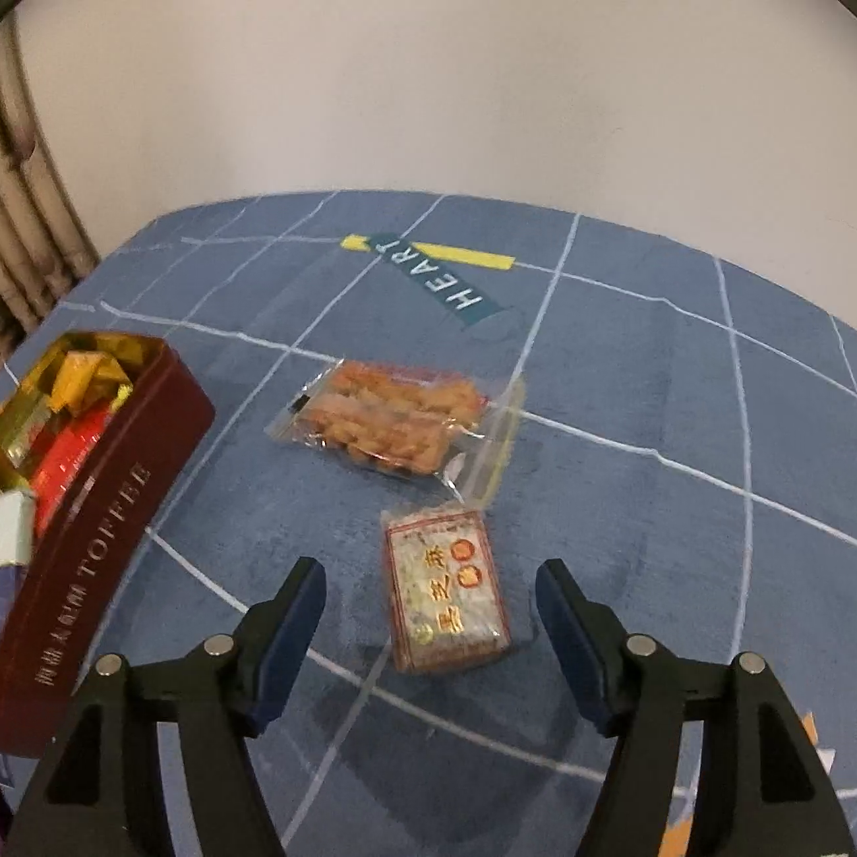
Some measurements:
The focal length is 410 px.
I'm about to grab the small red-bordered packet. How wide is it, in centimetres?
3.2 cm.
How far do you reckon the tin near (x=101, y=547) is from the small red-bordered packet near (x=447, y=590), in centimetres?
15.3 cm.
